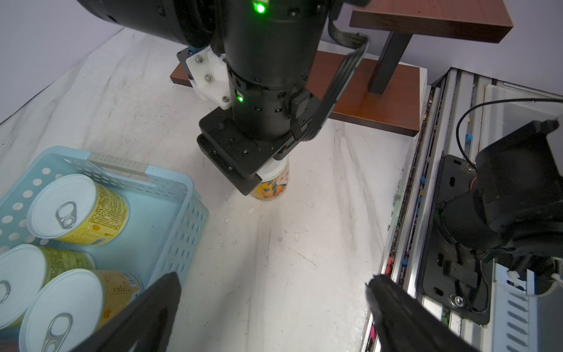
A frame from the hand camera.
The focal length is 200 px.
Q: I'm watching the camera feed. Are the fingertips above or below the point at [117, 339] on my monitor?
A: The fingertips appear above the point at [117, 339] in the picture.
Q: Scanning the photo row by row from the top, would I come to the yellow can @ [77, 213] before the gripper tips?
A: Yes.
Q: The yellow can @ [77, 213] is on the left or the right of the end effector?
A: Hmm, left.
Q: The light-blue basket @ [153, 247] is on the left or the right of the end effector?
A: Hmm, left.
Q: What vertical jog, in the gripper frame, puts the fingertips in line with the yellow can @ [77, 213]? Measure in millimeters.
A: Move 57 mm down.
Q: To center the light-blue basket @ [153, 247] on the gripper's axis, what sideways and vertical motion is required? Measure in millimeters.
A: Move 169 mm left and 120 mm down.
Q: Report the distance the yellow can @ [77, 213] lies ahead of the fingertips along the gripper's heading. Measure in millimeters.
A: Around 126 mm forward.
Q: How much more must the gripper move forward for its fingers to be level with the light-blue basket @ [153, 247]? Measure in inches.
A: 5.4 in from the fingertips.
